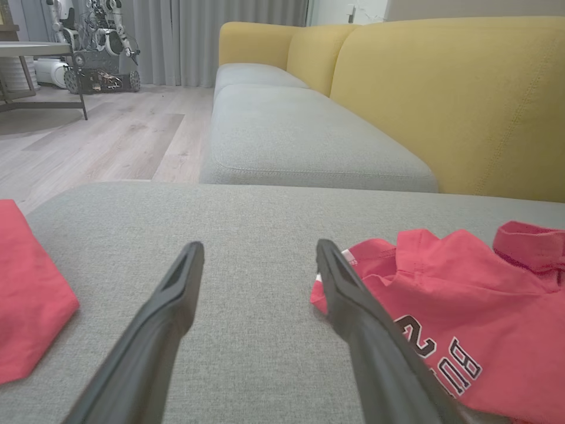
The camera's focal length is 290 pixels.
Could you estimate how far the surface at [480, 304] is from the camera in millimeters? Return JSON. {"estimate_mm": 195}
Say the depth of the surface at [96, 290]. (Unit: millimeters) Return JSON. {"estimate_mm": 233}
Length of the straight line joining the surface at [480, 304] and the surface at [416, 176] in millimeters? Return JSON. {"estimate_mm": 552}
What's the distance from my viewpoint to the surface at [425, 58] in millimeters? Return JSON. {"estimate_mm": 857}
